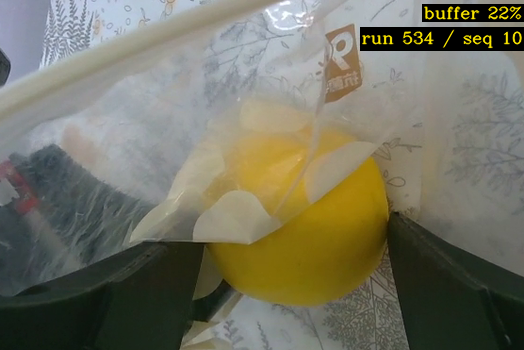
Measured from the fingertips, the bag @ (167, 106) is 16.6 cm away.
